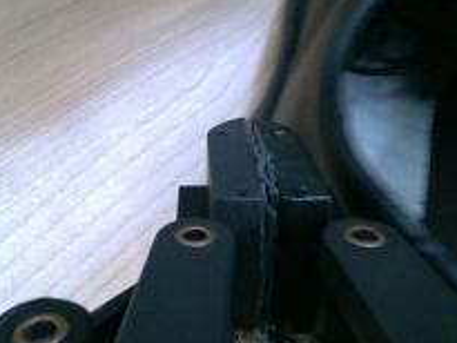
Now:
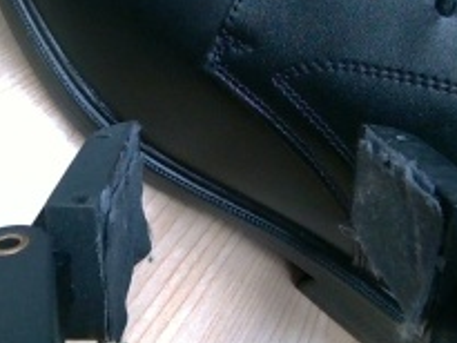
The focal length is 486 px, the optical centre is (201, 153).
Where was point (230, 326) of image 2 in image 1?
hidden
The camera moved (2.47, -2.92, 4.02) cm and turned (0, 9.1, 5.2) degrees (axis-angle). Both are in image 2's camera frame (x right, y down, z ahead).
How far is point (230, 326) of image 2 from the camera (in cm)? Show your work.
Match in image 1: hidden, so can't triangulate
Depth: about 16.5 cm
